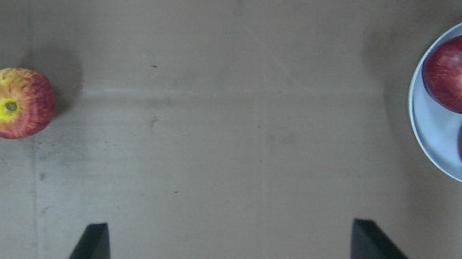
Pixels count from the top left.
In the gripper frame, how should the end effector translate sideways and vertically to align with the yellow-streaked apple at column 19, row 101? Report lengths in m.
To line the gripper up with the yellow-streaked apple at column 19, row 101 in its own frame, it should move 0.181 m to the left and 0.025 m up.
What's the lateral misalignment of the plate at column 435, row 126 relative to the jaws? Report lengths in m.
Roughly 0.241 m to the right for the plate at column 435, row 126.
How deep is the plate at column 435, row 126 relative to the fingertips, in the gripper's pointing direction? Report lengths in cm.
About 27.0 cm, forward only.
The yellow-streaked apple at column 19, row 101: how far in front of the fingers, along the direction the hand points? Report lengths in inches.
8.3 in or so.
